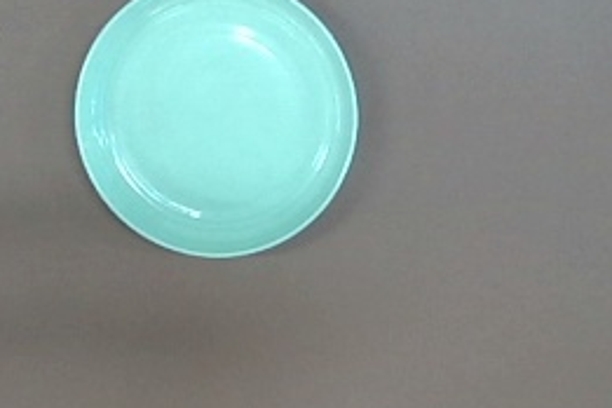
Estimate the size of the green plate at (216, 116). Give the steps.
Physical size ≈ 19.7 cm
Edges: (116, 15), (315, 214)
Size in the image = sqrt((315 - 116)^2 + (214 - 15)^2) = 281 px
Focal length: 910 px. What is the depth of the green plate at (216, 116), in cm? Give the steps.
Distance = focal length * physical size / size in the image = 910 * 19.7 / 281 = 63.8 cm
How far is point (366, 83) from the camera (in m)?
0.653
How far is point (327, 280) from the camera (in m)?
0.681
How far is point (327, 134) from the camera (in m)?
0.651
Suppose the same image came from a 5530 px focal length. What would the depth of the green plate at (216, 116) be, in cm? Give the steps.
Distance = focal length * physical size / size in the image = 5530 * 19.7 / 281 = 387.7 cm
